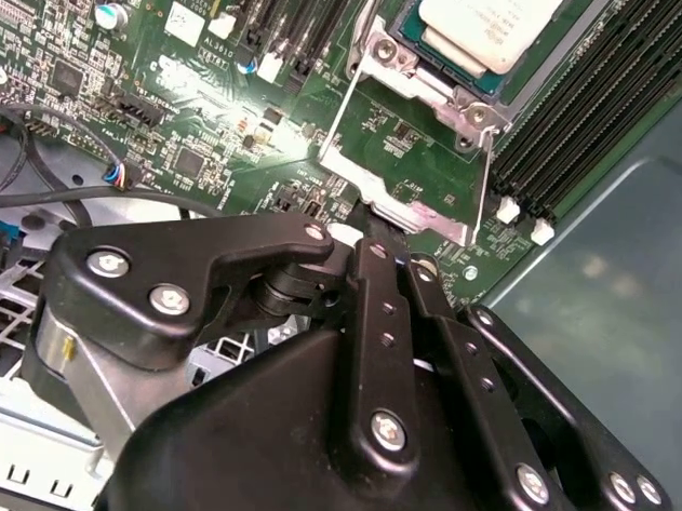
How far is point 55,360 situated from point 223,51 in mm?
140

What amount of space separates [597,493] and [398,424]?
44mm

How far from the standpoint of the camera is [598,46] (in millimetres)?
162

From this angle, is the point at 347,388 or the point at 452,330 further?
the point at 452,330

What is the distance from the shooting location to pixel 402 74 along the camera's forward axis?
0.17 meters

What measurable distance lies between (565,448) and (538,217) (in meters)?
0.12

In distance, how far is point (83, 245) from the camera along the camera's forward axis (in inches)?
2.80

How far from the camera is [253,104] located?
18.1 cm

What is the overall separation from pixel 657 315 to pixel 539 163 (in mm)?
77

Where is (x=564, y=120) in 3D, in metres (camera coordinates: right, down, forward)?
(0.093, -0.056, 0.176)

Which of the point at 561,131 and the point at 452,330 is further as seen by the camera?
the point at 561,131

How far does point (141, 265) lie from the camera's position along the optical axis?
7.4cm

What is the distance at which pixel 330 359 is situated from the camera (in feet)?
0.27

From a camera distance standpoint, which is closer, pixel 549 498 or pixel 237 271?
pixel 549 498

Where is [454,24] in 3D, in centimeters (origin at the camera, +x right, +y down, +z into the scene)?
(4.2, -8.5, 15.6)

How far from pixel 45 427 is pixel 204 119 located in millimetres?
144

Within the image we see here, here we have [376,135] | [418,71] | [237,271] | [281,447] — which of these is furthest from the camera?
[376,135]

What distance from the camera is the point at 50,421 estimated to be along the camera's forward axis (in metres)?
0.17

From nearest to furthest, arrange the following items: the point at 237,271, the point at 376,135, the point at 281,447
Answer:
the point at 281,447, the point at 237,271, the point at 376,135

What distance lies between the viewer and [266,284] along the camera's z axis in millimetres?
108

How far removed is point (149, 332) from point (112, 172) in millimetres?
147

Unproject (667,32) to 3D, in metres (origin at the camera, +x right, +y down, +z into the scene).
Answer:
(0.124, -0.085, 0.161)

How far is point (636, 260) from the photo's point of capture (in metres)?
0.16
